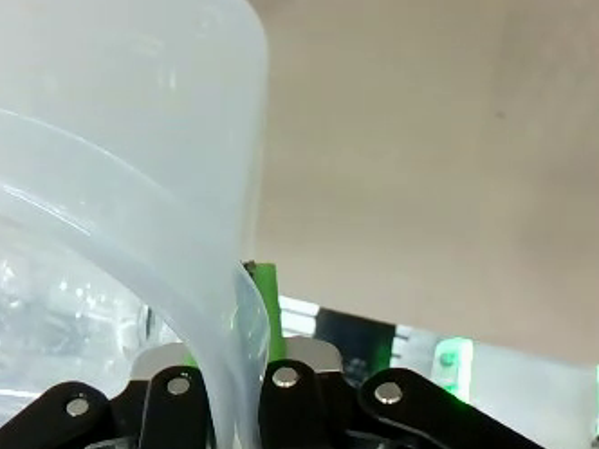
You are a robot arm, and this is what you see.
Figure out the depth difference between the spot at (x=255, y=240) and the closer spot at (x=284, y=74)
A: 7 cm B: 15 cm C: 21 cm D: 10 cm
A: 7 cm
Camera-to-spot at (x=594, y=325) range?
A: 39 cm B: 19 cm
A: 39 cm
What depth would a depth sensor at the camera report for the spot at (x=506, y=35)?
A: 3 cm B: 6 cm C: 13 cm D: 29 cm
D: 29 cm
The spot at (x=417, y=13): less than 10 cm from camera?
A: No B: Yes
A: No
Depth estimate for the spot at (x=489, y=260), please.
A: 25 cm B: 37 cm
B: 37 cm
Find the distance between the spot at (x=350, y=184) and the camera.
A: 36 cm B: 25 cm
A: 36 cm
How far apart, point to point, are the spot at (x=350, y=184) and the spot at (x=255, y=240)?
A: 4 cm B: 1 cm C: 2 cm D: 7 cm
D: 7 cm
